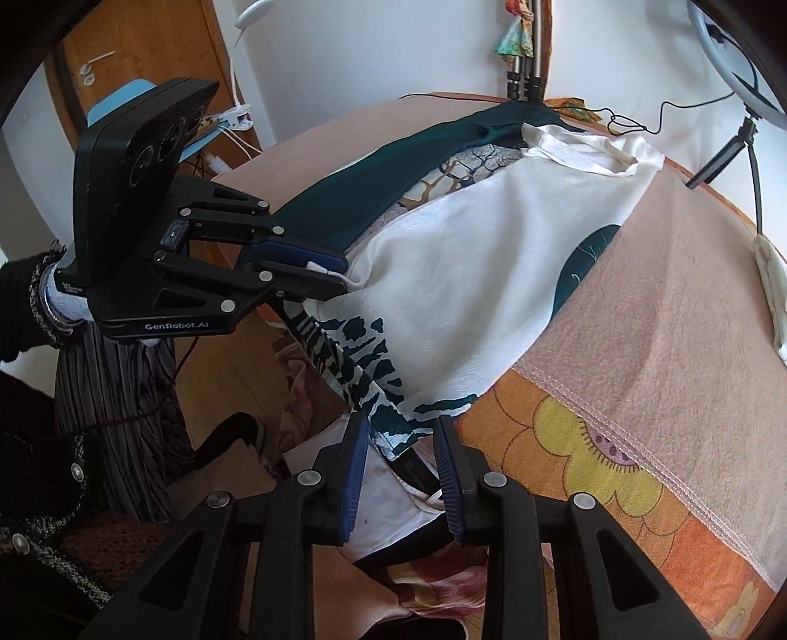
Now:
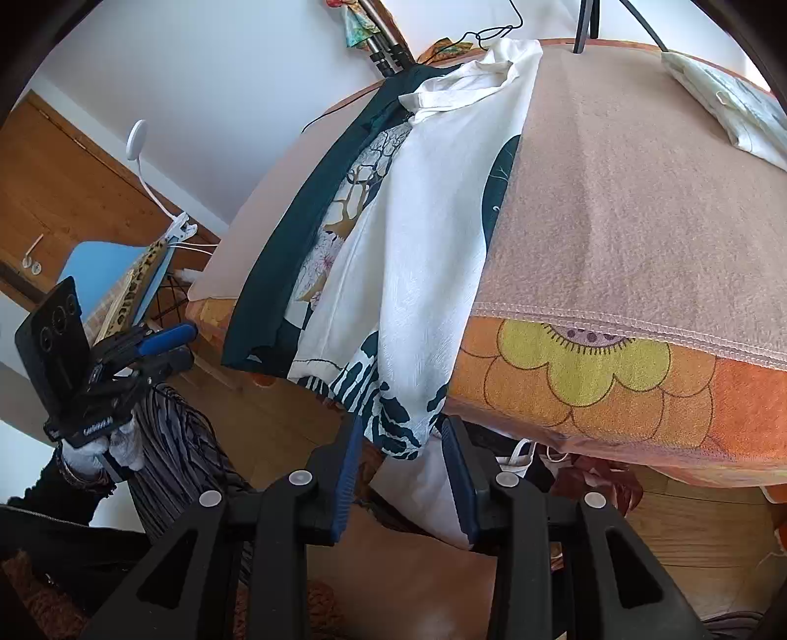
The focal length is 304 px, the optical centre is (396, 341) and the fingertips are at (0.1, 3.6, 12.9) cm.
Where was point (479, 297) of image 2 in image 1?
[533, 359]
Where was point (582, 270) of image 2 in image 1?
[629, 387]
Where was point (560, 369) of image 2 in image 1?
[578, 466]
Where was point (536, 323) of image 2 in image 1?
[574, 414]
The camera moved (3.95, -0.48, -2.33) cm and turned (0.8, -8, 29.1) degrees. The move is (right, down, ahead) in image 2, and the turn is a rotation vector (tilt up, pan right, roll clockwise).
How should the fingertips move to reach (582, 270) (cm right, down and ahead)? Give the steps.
In image 1: (629, 387)
Lens distortion: too large to triangulate
Depth by eye ≈ 12.5 cm
Right of the camera ≈ 9.1 cm
Down from the camera ≈ -3.5 cm
Offset = (right, down, depth) − fingertips = (9.1, -3.5, 12.5) − (0.1, 3.6, 12.9) = (9.0, -7.1, -0.4) cm
Between the fingers? no
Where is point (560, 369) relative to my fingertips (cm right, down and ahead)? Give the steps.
In image 1: (578, 466)
Lens distortion: too large to triangulate
Depth by eye ≈ 11.7 cm
Right of the camera ≈ 7.1 cm
Down from the camera ≈ 1.2 cm
Offset = (right, down, depth) − fingertips = (7.1, 1.2, 11.7) − (0.1, 3.6, 12.9) = (7.0, -2.4, -1.2) cm
Between the fingers? no
